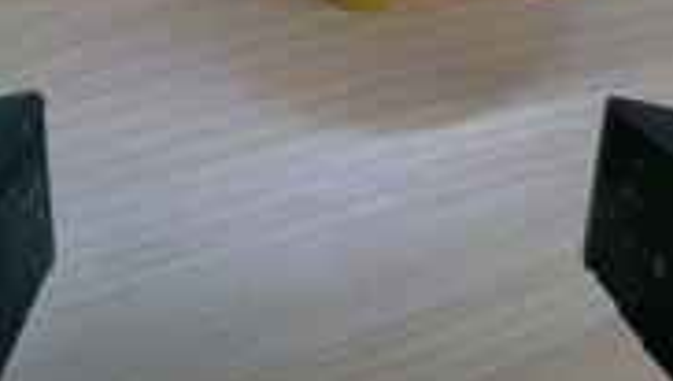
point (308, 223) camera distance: 7.2 in.
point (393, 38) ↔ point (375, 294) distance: 2.8 in.
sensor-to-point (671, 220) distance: 3.5 in.
